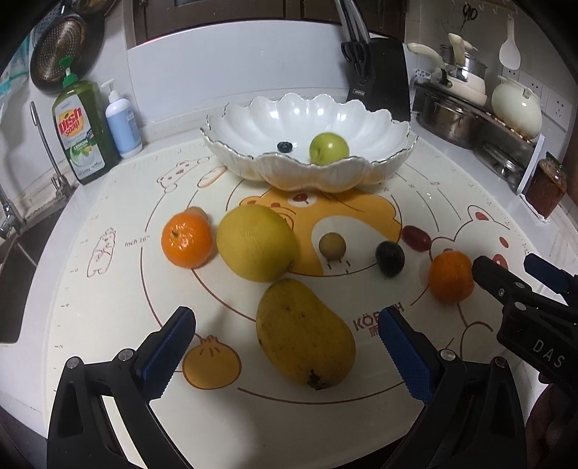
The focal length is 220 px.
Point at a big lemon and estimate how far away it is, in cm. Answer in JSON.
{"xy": [257, 246], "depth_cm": 14.1}
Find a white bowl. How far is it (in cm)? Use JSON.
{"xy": [244, 137], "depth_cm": 31.8}
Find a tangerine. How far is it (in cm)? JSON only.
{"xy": [450, 279], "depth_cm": 13.8}
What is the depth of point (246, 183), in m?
0.266
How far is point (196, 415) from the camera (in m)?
0.106
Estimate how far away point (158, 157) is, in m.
0.345
